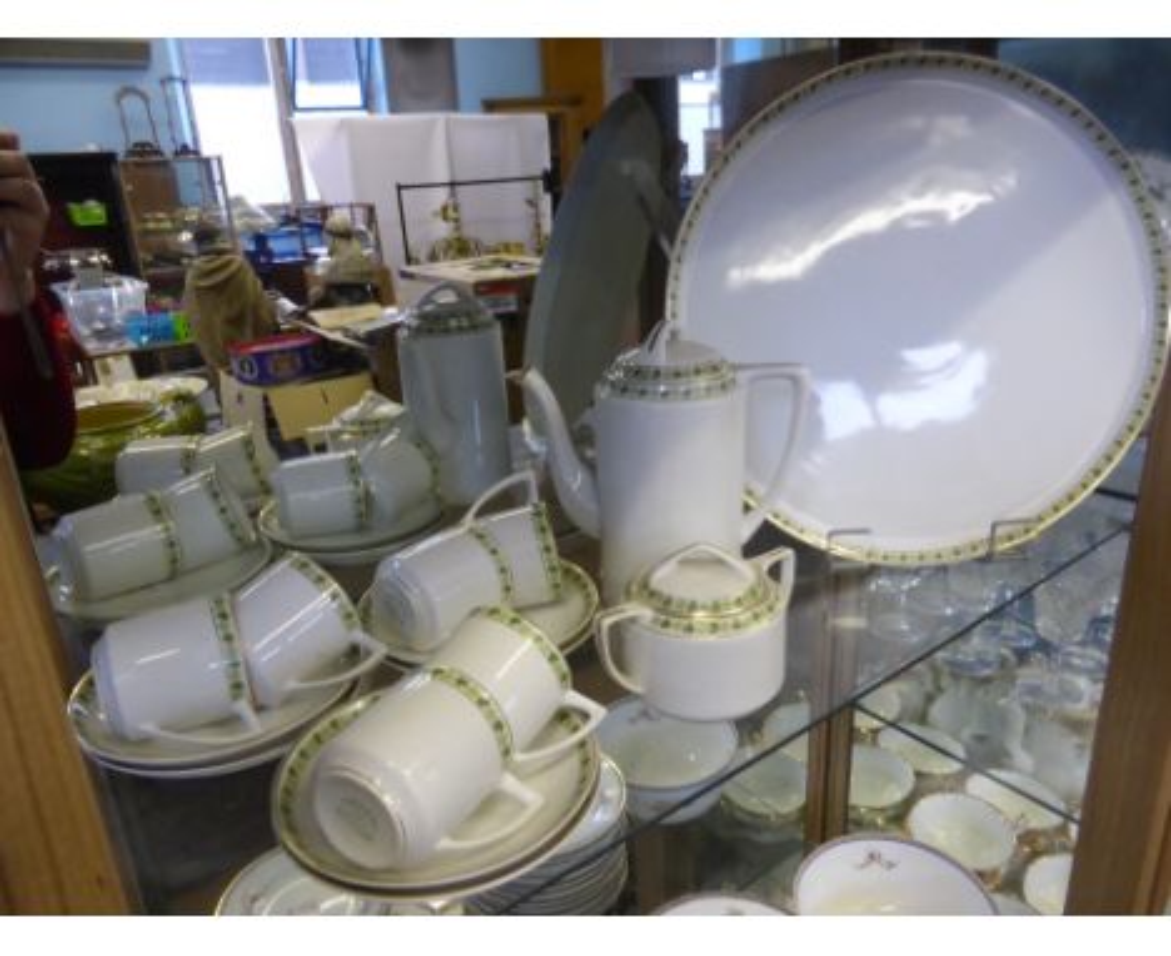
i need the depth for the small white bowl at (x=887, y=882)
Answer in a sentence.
In this image, the depth of the small white bowl at (x=887, y=882) is roughly 74.4 centimetres.
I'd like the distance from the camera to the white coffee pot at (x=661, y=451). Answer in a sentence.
The depth of the white coffee pot at (x=661, y=451) is 63.1 centimetres.
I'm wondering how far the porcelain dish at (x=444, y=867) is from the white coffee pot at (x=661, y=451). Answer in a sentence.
The segment joining the white coffee pot at (x=661, y=451) and the porcelain dish at (x=444, y=867) has a length of 24.3 centimetres.
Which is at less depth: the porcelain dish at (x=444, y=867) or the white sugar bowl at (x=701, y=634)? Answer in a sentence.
Between the white sugar bowl at (x=701, y=634) and the porcelain dish at (x=444, y=867), the nearer to the camera turns out to be the porcelain dish.
